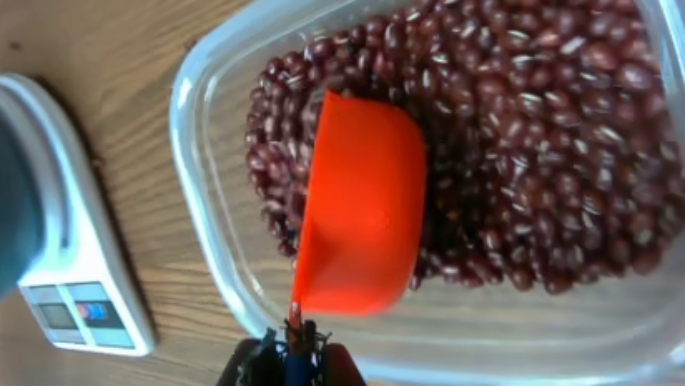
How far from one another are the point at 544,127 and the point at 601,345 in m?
0.055

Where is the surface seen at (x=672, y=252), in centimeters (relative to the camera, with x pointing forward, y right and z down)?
(13.8, 8.1, 1.4)

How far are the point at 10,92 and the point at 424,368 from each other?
1.091 ft

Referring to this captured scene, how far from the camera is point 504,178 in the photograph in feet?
0.507

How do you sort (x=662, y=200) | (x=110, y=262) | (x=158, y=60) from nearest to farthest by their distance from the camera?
(x=662, y=200) < (x=158, y=60) < (x=110, y=262)

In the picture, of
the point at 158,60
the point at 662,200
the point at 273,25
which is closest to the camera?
the point at 662,200

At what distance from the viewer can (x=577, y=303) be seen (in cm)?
16.1

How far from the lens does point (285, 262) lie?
21.0 centimetres

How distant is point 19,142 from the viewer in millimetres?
328

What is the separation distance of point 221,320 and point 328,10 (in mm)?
229

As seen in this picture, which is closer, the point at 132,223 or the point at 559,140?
the point at 559,140

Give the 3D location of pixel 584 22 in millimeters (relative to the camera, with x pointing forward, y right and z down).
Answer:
(134, 59, -42)

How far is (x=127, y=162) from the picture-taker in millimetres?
339

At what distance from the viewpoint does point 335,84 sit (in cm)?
17.7

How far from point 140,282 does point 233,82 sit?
236 mm

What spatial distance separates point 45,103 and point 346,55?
26.4 cm

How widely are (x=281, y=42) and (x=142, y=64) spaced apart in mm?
164

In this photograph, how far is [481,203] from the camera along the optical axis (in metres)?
0.161

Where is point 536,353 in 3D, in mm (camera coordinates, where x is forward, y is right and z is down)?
(142, 49, 41)

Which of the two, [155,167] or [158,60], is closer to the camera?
[158,60]

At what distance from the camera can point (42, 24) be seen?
0.353m

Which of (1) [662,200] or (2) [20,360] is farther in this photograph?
(2) [20,360]

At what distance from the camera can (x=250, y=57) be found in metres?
0.175
